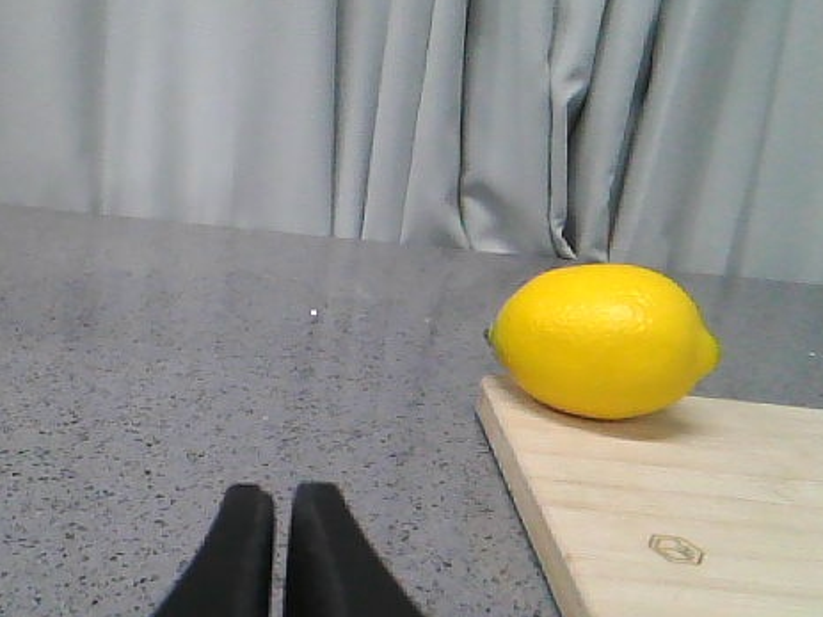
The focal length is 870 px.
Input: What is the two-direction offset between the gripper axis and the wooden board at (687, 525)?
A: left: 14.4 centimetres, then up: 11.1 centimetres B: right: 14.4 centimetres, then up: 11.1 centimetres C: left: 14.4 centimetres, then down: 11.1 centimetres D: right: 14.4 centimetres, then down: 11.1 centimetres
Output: D
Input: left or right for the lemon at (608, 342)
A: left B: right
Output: B
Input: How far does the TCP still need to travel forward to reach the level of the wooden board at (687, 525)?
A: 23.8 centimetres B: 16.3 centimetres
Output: B
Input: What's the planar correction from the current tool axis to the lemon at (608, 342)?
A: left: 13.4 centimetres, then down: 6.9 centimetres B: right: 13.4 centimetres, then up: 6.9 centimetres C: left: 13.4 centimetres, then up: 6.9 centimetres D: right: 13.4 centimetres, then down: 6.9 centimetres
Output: D
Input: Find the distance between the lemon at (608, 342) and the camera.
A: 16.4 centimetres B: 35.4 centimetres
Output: B
